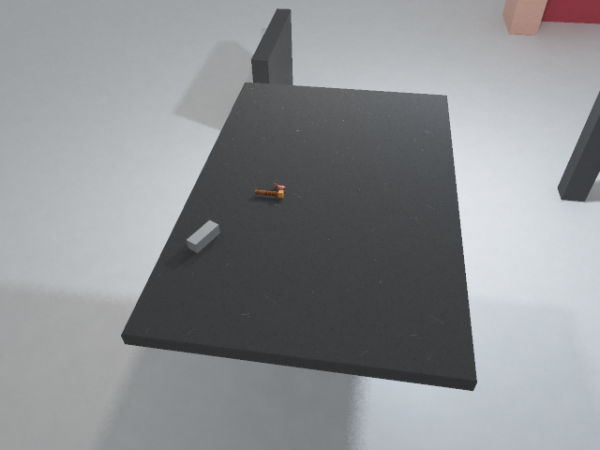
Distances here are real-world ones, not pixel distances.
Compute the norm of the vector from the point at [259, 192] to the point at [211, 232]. 15 centimeters
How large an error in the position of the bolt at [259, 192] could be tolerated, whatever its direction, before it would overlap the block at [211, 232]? 13 centimeters
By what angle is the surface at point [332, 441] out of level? 0°
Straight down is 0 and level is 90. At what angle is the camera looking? 46°
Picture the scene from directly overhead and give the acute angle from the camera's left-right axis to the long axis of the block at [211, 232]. 56°
